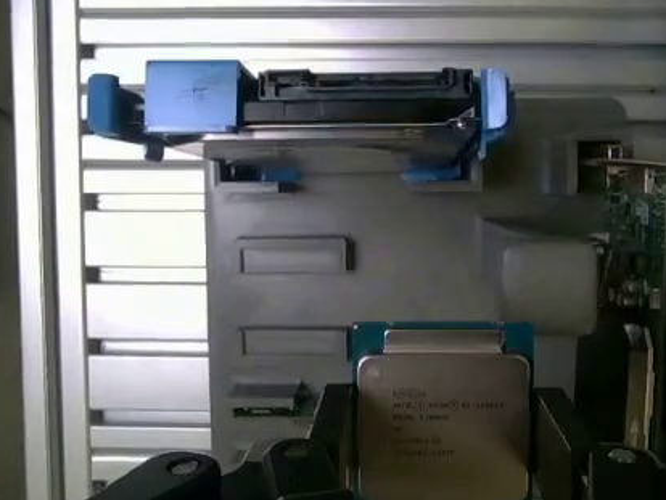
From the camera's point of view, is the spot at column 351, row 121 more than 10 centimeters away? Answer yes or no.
Yes

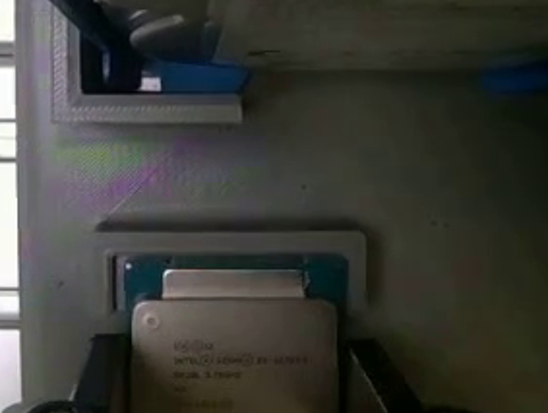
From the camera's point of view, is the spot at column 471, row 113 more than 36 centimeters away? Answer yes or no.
No

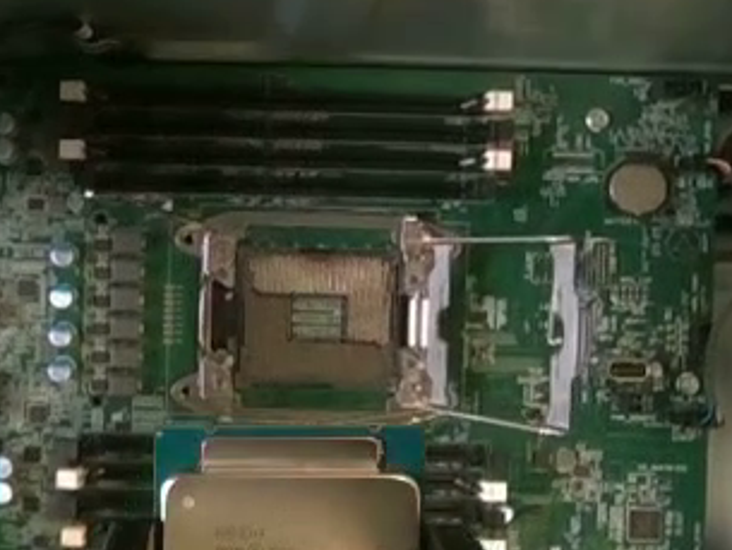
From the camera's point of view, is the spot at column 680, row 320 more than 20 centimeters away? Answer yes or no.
Yes

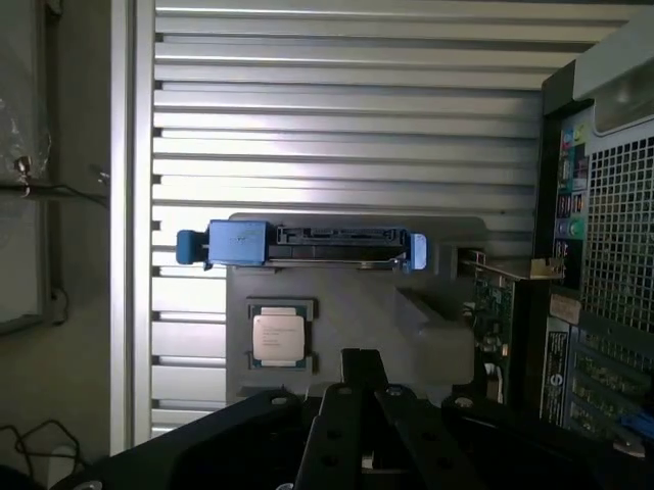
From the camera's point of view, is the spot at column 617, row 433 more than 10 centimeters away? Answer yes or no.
Yes

